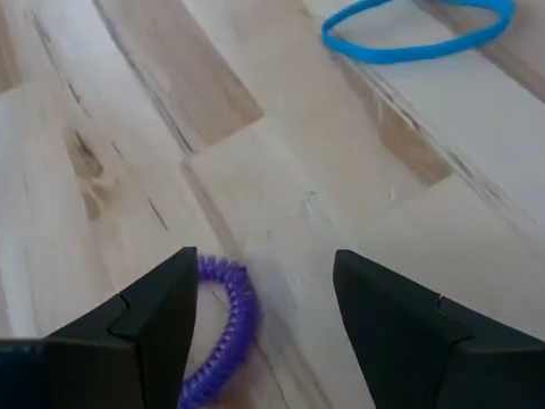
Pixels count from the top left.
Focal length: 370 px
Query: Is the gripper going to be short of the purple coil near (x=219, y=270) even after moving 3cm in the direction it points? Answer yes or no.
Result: no
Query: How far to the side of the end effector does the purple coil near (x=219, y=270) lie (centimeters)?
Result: 1.5 to the left
